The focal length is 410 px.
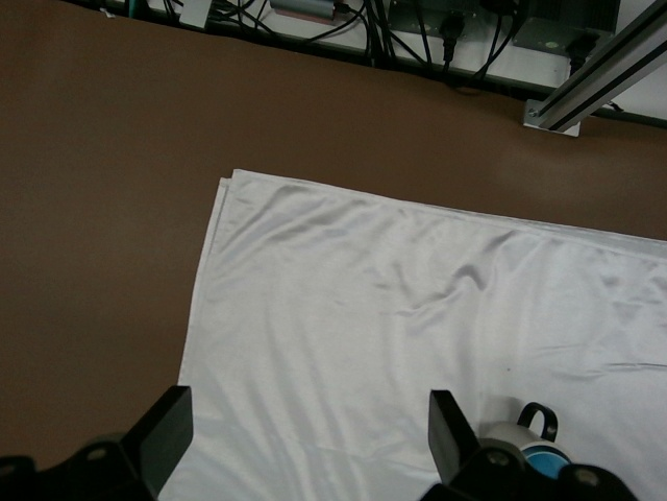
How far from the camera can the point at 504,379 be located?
53.8cm

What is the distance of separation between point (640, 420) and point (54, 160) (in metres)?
0.879

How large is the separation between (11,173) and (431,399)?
26.28 inches

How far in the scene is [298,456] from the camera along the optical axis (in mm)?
527

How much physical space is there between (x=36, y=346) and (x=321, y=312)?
38.7cm

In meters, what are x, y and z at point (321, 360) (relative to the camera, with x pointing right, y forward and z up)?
(-0.020, 0.540, -0.141)

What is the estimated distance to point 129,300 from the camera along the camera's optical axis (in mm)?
548

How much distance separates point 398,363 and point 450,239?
0.600 feet

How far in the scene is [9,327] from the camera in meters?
0.543

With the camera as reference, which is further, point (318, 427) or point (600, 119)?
point (600, 119)

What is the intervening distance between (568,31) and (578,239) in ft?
0.929

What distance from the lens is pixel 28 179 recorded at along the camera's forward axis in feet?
1.852

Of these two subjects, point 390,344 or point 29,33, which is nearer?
point 390,344

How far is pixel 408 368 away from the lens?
54.0 cm

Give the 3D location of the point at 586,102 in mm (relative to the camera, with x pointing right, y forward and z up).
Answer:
(303, 486, 185)

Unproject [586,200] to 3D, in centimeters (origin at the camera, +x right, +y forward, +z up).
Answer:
(35.1, 56.4, 7.6)

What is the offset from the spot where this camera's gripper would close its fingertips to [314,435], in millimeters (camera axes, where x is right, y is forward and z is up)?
(-19, 366, -176)

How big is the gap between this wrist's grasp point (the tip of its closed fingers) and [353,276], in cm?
39.0

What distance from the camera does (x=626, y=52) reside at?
39.6 cm

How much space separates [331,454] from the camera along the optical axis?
0.528 m

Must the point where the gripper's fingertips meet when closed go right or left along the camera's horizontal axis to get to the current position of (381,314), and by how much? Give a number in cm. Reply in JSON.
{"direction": "right", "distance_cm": 7.2}

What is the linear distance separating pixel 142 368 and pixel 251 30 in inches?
19.92

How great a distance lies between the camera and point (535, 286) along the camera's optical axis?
0.550 metres

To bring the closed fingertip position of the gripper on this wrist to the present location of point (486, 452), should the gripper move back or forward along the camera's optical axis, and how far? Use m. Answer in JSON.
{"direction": "back", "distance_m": 0.057}
